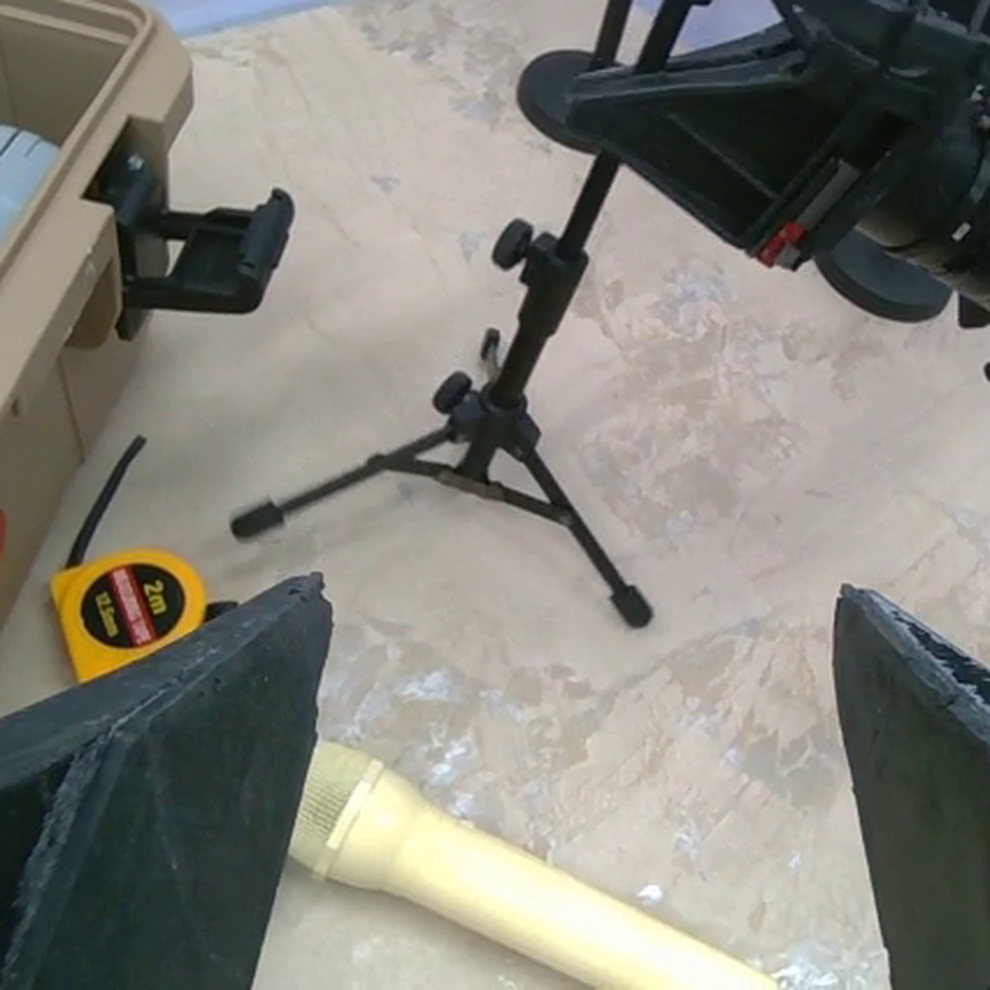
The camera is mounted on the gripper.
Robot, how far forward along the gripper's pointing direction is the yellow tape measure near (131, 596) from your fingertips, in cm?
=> 15.0
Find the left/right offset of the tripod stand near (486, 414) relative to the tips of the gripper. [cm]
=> 5.8 left
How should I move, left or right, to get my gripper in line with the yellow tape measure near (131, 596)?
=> left
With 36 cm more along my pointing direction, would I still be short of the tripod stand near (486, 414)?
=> Nope.
